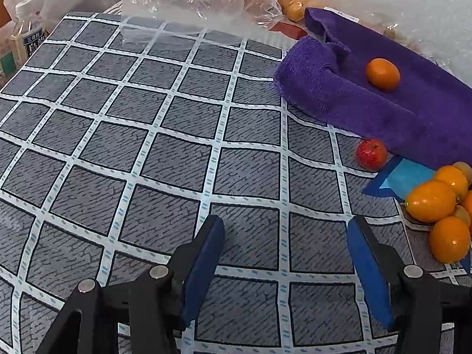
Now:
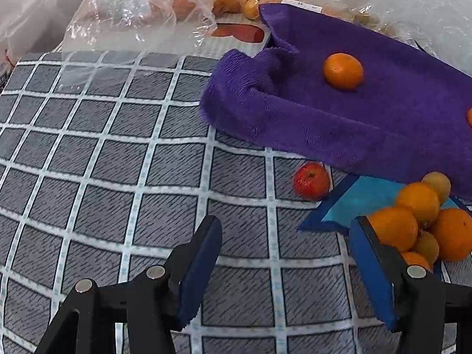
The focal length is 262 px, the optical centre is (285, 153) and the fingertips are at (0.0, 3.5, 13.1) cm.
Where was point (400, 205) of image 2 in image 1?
[440, 180]
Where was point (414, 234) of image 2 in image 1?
[453, 203]
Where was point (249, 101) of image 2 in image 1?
[325, 80]
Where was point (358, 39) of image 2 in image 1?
[390, 51]
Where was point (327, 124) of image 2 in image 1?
[384, 109]
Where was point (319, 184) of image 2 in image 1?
[380, 155]
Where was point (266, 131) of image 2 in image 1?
[333, 108]
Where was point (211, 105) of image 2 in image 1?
[286, 79]
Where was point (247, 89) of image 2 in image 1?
[324, 69]
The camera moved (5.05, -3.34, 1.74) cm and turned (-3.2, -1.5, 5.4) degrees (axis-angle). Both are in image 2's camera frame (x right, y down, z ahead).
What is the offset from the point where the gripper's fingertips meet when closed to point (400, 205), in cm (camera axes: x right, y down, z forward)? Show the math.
Match in image 1: (440, 180)
Lens distortion: large, but it mostly cancels out here
Without the rotation = (440, 180) rotated by (3.2, 1.5, -5.4) degrees = (450, 150)
Shift in y = 150 - 205 = -55 px
Pixels from centre = 150 - 153 = -3 px
Depth = (focal length * move down - pixels from centre * move ahead) / shift = (262 * (-3.34) - (-3) * 1.74) / (-55) = (-875.08 - (-5.22)) / (-55) = -869.86 / (-55) = 15.8 cm
Right of the camera: about 7.6 cm
Down from the camera: about 3.4 cm
Offset = (right, down, depth) - fingertips = (7.6, 3.4, 15.8) - (0.0, 3.5, 13.1) = (7.6, -0.1, 2.7) cm
Between the fingers? no
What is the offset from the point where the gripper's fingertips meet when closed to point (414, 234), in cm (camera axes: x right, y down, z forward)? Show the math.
Match in image 1: (453, 203)
Lens distortion: large, but it mostly cancels out here
Without the rotation = (453, 203) rotated by (3.2, 1.5, -5.4) degrees = (465, 172)
Shift in y = 172 - 234 = -62 px
Pixels from centre = 172 - 153 = 19 px
Depth = (focal length * move down - pixels from centre * move ahead) / shift = (262 * (-3.34) - 19 * 1.74) / (-62) = (-875.08 - 33.06) / (-62) = -908.14 / (-62) = 14.6 cm
Right of the camera: about 8.2 cm
Down from the camera: about 5.1 cm
Offset = (right, down, depth) - fingertips = (8.2, 5.1, 14.6) - (0.0, 3.5, 13.1) = (8.2, 1.6, 1.5) cm
Between the fingers? no
